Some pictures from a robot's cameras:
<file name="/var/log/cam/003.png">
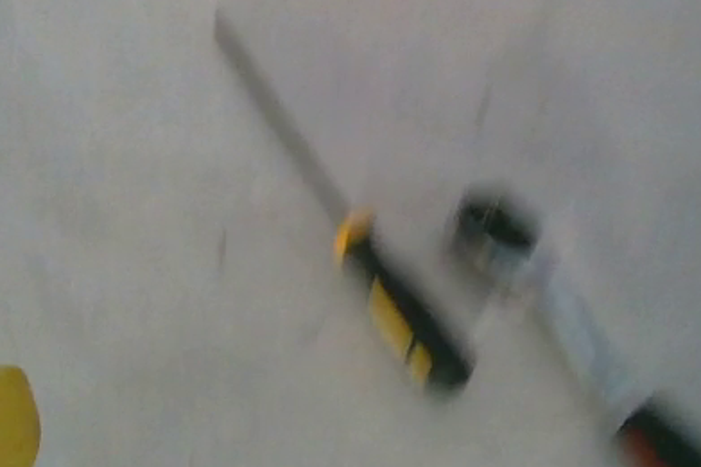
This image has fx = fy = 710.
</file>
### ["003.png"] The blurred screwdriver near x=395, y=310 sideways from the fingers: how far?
It comes to 0.3 centimeters to the right.

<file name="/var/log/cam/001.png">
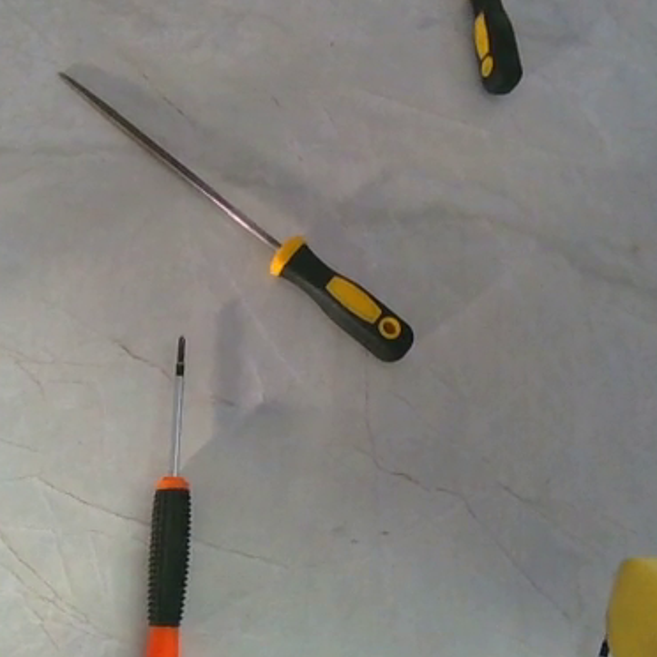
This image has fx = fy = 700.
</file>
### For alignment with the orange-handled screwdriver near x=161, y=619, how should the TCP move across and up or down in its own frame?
3.6 centimeters to the left and 10.1 centimeters down, roughly.

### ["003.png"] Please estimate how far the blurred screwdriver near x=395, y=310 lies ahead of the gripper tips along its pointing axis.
The blurred screwdriver near x=395, y=310: 9.9 centimeters.

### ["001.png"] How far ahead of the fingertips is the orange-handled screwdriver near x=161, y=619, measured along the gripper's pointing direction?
Estimated 8.7 centimeters.

